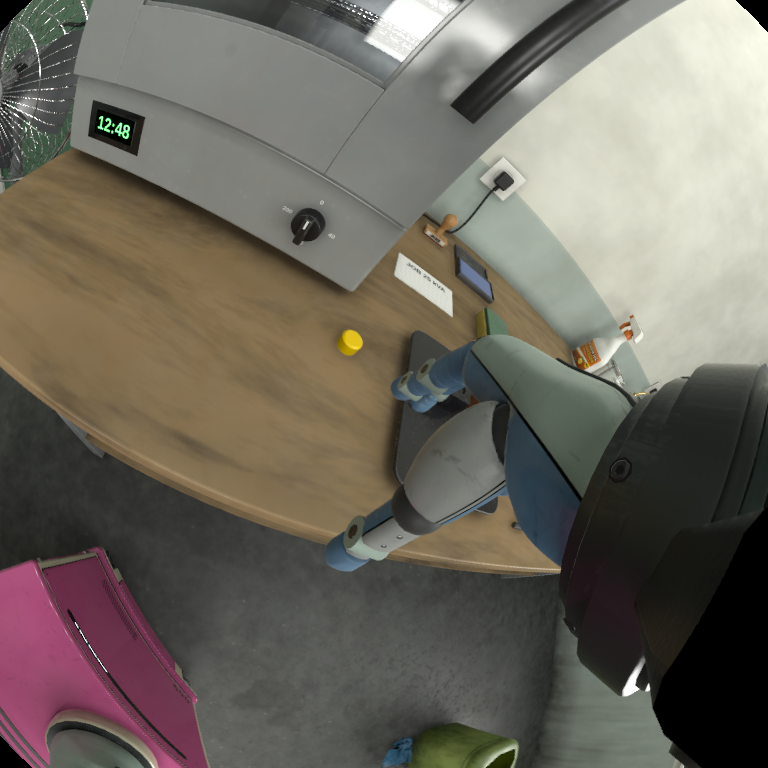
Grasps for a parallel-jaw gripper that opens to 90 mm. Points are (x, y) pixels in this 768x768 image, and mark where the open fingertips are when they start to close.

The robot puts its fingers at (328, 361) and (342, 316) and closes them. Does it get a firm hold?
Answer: No

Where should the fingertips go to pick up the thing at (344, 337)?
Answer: [[332, 330], [362, 359]]

